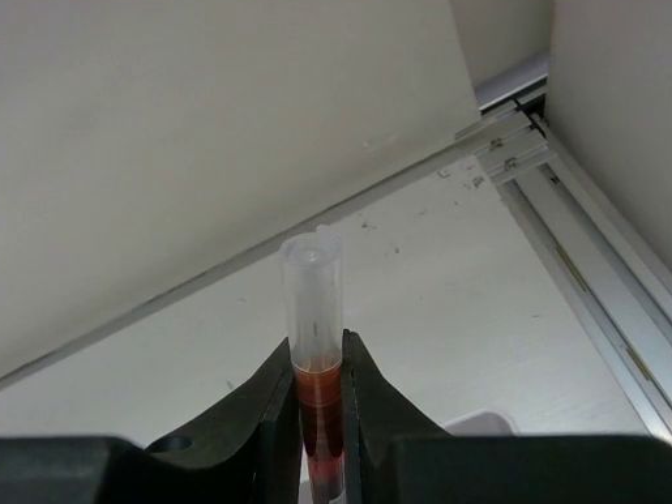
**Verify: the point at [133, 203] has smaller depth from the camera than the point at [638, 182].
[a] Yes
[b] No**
[b] No

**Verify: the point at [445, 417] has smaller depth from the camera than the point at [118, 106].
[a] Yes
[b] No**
[a] Yes

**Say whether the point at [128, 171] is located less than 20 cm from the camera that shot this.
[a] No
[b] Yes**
[a] No

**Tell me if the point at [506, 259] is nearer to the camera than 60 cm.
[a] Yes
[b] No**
[a] Yes

